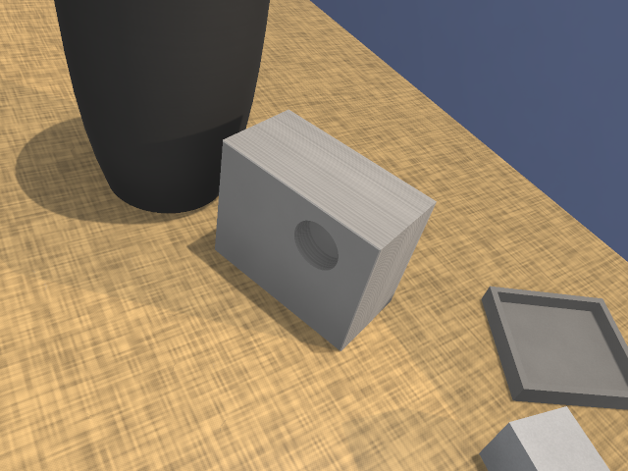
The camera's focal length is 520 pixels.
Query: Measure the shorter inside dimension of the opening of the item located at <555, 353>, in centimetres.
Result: 5.5 centimetres
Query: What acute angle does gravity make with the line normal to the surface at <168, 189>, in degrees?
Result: 79 degrees
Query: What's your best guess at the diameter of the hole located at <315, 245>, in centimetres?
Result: 2.5 centimetres
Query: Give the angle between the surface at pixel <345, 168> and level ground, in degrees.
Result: 0 degrees
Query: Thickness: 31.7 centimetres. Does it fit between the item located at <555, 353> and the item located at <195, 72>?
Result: nope
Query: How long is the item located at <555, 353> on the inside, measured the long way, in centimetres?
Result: 6.2 centimetres
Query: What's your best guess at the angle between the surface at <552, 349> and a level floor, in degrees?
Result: 0 degrees
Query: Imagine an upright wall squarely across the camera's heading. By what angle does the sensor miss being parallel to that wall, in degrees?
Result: 44 degrees
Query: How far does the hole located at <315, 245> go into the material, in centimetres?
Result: 1.1 centimetres
